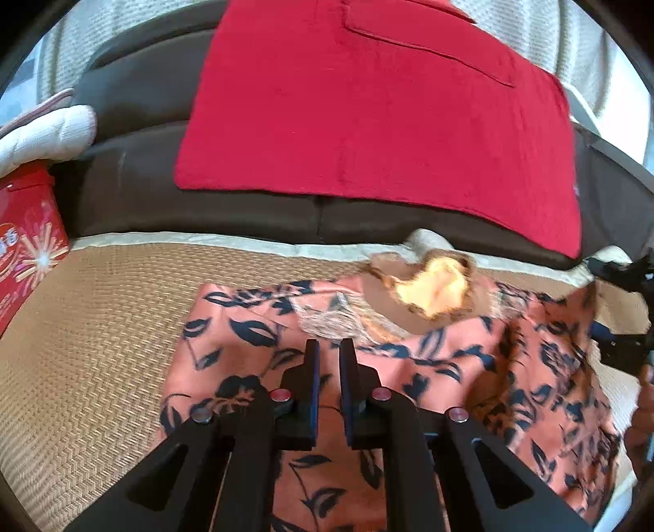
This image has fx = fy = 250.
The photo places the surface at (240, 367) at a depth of 16cm.
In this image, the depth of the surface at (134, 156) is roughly 29cm.
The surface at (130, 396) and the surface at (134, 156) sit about 38cm from each other.
